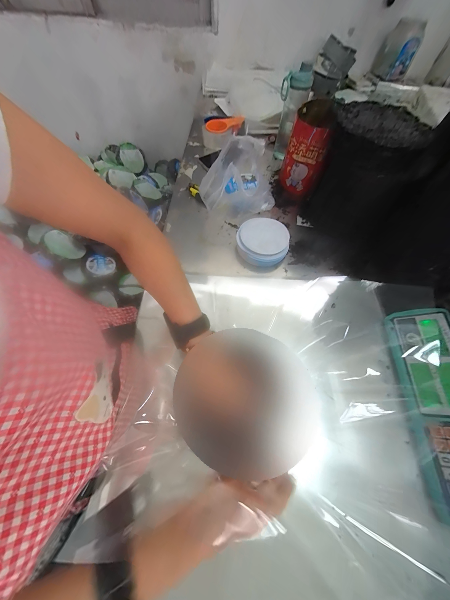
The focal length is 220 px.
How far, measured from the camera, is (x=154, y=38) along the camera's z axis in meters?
1.074

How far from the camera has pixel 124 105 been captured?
1.289 meters

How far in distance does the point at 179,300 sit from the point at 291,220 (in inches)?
18.98

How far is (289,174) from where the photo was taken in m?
0.643

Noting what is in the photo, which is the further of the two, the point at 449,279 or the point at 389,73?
the point at 389,73

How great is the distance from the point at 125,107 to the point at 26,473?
176.1 centimetres

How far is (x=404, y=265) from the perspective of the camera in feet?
1.535

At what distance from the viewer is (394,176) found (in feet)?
1.488

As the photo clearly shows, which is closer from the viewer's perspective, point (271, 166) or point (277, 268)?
point (277, 268)

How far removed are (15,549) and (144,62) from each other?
5.724 feet

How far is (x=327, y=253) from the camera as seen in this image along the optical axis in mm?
563

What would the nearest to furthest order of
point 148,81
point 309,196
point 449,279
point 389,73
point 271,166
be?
point 449,279
point 309,196
point 271,166
point 389,73
point 148,81

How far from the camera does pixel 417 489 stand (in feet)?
1.084

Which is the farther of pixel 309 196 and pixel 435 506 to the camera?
pixel 309 196

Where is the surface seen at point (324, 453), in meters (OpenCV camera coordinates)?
(0.179, 0.275, 0.393)

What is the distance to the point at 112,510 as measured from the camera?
0.262 meters

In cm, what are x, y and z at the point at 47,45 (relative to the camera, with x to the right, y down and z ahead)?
(-88.4, -126.7, 109.1)

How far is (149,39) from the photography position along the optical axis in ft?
3.578

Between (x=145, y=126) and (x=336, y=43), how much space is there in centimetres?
108.4

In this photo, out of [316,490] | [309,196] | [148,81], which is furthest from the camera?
[148,81]

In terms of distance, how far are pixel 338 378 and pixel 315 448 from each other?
5.47 inches

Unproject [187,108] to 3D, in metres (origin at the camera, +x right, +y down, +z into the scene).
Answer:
(-0.217, -1.102, 1.261)

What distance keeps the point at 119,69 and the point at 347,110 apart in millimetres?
1342
